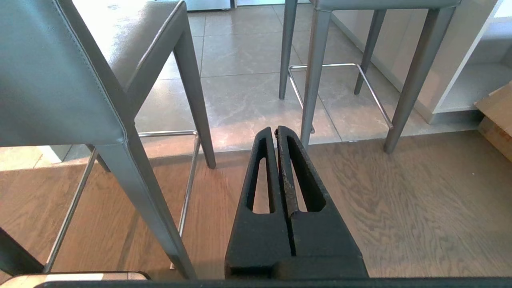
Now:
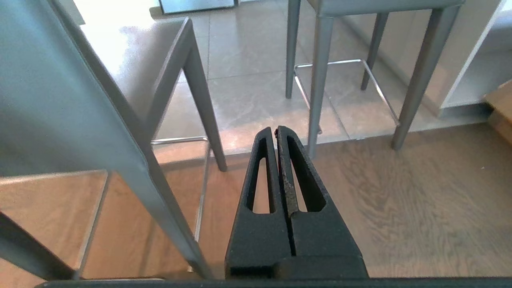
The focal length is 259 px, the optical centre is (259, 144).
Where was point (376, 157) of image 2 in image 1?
[368, 160]
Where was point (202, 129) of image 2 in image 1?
[192, 125]
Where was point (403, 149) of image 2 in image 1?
[395, 153]
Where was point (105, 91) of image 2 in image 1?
[80, 40]
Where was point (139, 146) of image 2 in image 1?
[120, 116]
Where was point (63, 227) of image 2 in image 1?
[37, 220]
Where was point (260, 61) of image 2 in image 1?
[254, 62]
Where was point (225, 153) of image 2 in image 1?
[215, 150]
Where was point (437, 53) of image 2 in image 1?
[431, 54]
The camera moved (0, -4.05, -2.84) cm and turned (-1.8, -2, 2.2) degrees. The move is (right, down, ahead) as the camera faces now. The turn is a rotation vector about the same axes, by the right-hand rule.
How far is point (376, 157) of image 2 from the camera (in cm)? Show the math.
Same point in image 1: (368, 160)
Lens distortion: small
Corrected for the turn = (368, 160) rotated by (1.8, 2, -2.2) degrees = (379, 148)
Disparity in y = 148 - 157 = -9 px, too small to triangulate
Depth ≈ 104.1 cm
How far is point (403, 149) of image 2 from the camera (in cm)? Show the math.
Same point in image 1: (395, 153)
Lens distortion: small
Corrected for the turn = (395, 153) rotated by (1.8, 2, -2.2) degrees = (407, 139)
Disparity in y = 139 - 149 = -10 px
Pixels from centre = 139 - 144 = -5 px
Depth = (focal length · move down - pixels from centre · move ahead) / disparity = (259 · (-4.05) - (-5) · (-2.84)) / (-10) = (-1048.95 - 14.2) / (-10) = -1063.15 / (-10) = 106.3 cm
